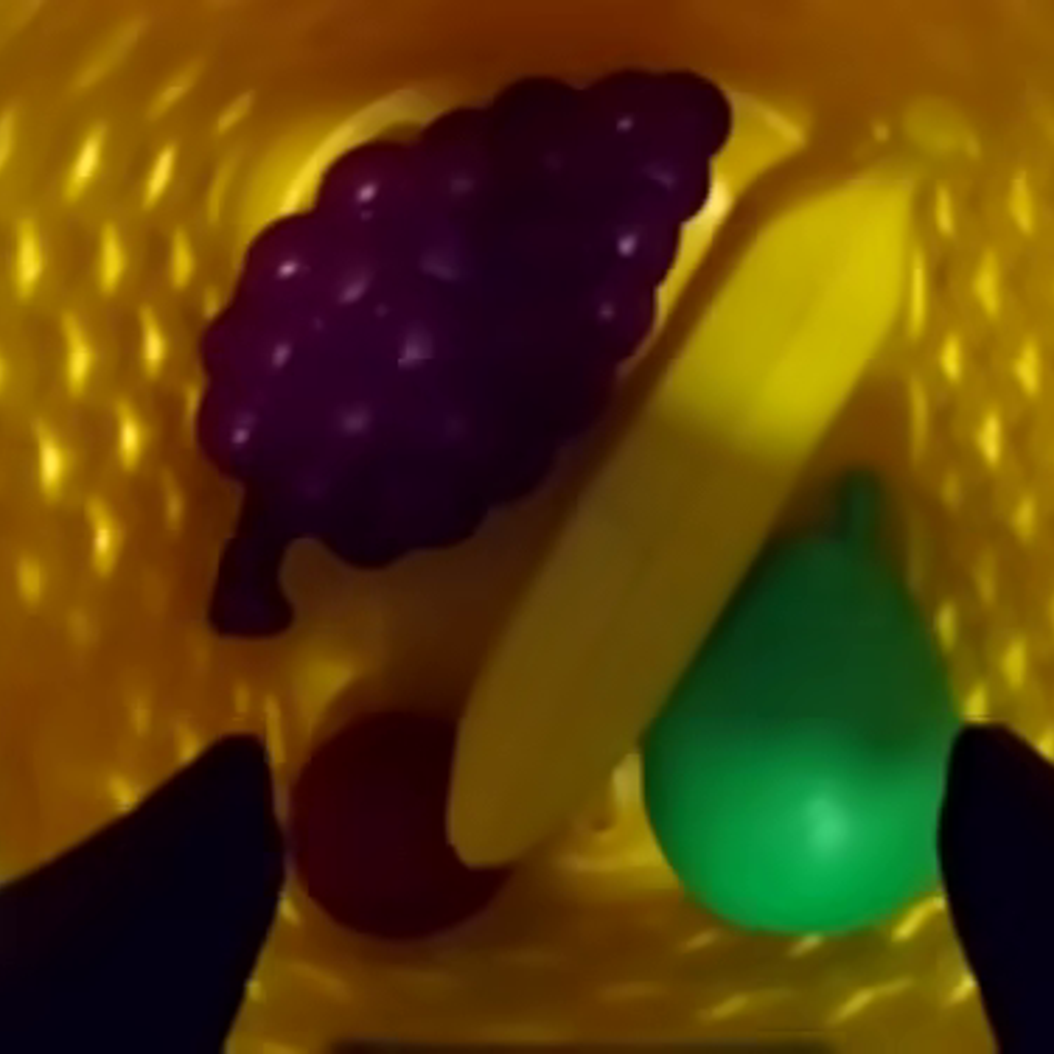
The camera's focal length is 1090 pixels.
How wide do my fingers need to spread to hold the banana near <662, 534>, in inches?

Approx. 1.3 in.

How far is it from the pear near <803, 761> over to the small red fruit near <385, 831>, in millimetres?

Approx. 80 mm.

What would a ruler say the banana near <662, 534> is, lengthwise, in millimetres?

Approx. 147 mm.

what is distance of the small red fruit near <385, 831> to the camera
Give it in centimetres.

Approx. 19.9 cm.

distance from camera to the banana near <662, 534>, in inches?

Approx. 7.4 in.

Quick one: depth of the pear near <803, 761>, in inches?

Approx. 7.4 in.

